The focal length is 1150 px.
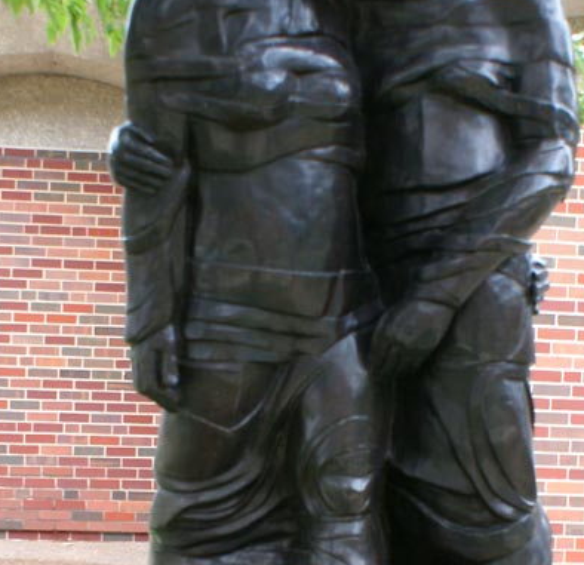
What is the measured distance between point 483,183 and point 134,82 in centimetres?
74

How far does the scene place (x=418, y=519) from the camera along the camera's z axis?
2405mm

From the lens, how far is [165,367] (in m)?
2.33

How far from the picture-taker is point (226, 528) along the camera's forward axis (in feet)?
7.80

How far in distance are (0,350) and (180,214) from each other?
5.46m

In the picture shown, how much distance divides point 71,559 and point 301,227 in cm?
517

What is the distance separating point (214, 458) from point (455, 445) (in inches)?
19.5

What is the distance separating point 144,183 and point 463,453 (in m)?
0.85

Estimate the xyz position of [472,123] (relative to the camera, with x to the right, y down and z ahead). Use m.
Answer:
(0.37, -0.33, 2.38)

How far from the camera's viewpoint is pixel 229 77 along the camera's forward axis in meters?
2.30

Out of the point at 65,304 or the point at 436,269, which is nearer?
the point at 436,269

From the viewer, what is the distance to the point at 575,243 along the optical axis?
6.26m

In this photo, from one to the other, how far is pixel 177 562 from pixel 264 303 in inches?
22.7

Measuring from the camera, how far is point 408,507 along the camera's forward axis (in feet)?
7.92

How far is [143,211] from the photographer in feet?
7.73

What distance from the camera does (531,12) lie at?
7.80 ft

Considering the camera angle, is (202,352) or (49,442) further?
(49,442)

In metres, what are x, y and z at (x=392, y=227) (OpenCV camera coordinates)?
(0.21, -0.12, 2.44)

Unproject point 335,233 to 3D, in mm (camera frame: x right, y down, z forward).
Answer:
(90, -100, 2361)

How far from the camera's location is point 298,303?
91.5 inches
